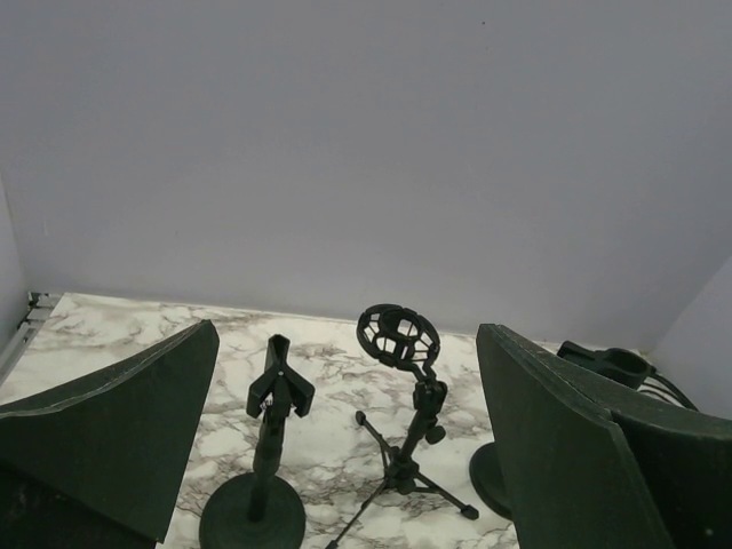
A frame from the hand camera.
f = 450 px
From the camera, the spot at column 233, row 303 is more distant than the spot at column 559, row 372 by 25.7 inches.
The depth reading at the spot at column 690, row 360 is 35.0 inches.
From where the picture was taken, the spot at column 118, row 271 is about 27.0 inches away.
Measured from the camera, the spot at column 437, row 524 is 20.8 inches away.
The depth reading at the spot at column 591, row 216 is 29.3 inches.
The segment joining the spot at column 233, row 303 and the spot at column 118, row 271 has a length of 7.1 inches.
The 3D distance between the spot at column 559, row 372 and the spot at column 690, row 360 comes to 39.6 inches.
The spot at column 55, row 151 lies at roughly 22.4 inches from the camera.
